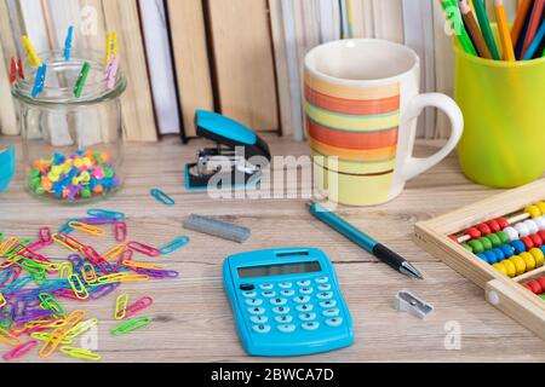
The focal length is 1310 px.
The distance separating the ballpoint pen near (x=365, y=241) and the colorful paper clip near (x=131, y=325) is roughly 16 centimetres.
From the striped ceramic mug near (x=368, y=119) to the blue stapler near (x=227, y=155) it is 12 centimetres.
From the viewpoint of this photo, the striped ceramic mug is 84 centimetres away.
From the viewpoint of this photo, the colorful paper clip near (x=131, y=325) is 77 centimetres away.
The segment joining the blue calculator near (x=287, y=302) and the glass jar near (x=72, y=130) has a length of 26 centimetres.
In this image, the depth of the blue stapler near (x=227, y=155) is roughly 91 centimetres.
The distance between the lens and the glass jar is 95 centimetres.
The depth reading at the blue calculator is 77 centimetres.
